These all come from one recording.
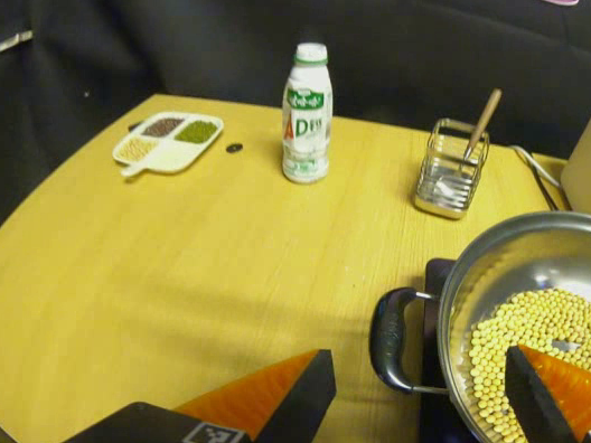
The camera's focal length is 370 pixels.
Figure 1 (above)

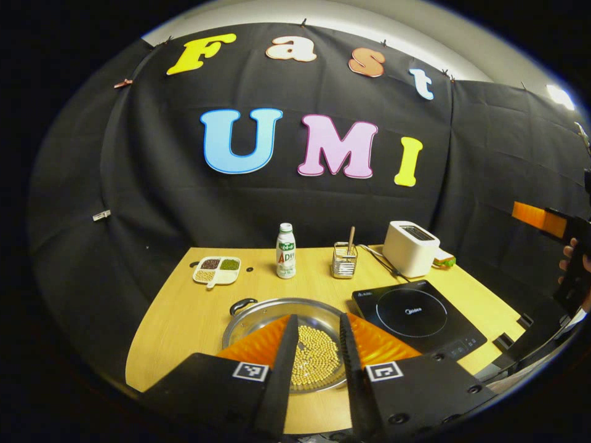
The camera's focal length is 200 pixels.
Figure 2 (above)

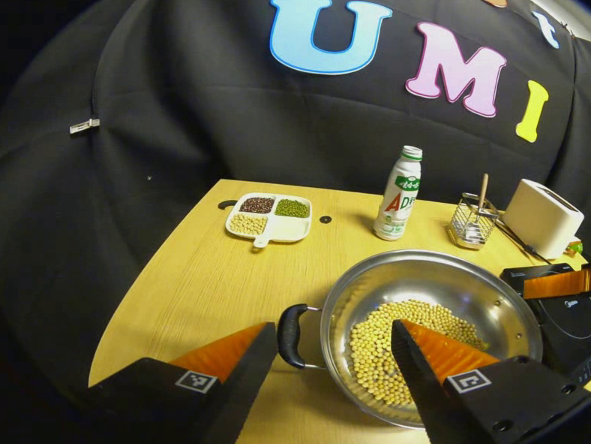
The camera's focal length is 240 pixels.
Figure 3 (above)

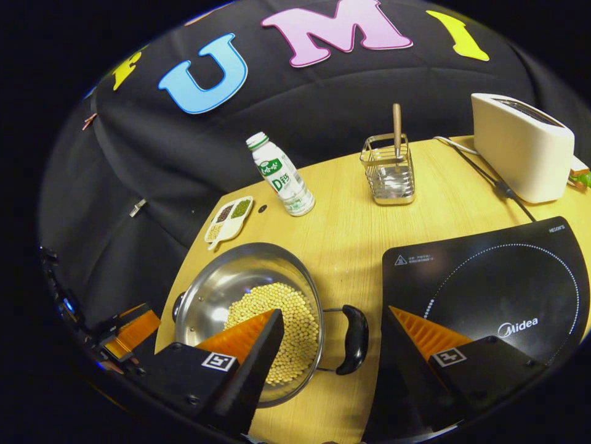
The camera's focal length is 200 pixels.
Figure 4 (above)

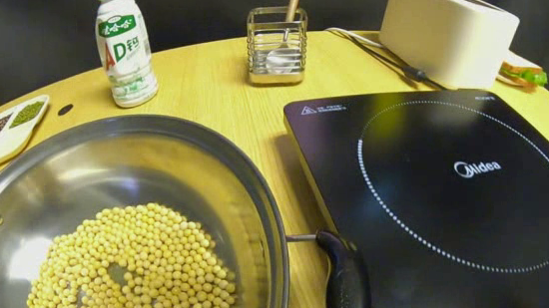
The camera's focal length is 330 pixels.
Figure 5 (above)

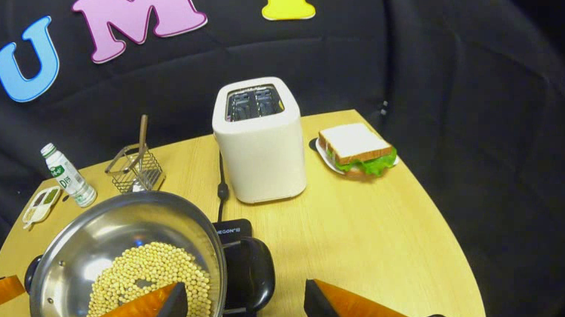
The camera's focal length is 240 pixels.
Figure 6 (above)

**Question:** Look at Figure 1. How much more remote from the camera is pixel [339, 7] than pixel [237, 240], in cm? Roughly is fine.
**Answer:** 13 centimetres.

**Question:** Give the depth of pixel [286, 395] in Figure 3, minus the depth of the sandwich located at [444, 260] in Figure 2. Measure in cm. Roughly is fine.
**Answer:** -39 centimetres.

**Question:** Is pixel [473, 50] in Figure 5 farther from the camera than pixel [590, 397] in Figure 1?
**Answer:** Yes.

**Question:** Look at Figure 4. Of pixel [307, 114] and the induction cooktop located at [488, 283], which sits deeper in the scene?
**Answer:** Pixel [307, 114].

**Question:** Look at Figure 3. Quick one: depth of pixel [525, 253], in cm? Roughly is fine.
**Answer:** 39 centimetres.

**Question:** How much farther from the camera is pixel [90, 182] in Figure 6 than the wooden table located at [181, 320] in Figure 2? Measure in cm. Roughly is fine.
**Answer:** 13 centimetres.

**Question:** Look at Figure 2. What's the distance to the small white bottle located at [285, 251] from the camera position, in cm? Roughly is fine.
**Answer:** 59 centimetres.

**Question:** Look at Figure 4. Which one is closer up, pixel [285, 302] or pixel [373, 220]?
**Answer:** Pixel [285, 302].

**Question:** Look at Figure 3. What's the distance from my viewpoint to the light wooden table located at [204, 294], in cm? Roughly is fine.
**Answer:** 30 centimetres.

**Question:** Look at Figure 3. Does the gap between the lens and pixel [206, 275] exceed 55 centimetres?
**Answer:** No.

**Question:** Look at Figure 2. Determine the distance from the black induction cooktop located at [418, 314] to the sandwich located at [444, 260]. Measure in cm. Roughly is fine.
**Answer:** 36 centimetres.

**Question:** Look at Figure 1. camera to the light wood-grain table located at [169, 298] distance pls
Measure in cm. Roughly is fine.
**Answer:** 35 centimetres.

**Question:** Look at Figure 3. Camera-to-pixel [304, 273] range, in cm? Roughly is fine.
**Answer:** 36 centimetres.

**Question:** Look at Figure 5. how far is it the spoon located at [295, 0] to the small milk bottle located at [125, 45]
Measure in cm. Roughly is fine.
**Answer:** 24 centimetres.

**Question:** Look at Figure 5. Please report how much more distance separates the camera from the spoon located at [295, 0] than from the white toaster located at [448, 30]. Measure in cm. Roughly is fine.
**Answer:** 7 centimetres.

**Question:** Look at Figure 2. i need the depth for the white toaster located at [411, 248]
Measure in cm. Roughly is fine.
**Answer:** 56 centimetres.

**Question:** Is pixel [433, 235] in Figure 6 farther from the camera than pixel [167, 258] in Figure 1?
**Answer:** No.

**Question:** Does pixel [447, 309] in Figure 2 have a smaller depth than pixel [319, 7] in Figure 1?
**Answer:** Yes.

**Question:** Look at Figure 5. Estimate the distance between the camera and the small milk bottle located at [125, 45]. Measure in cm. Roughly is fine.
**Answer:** 34 centimetres.

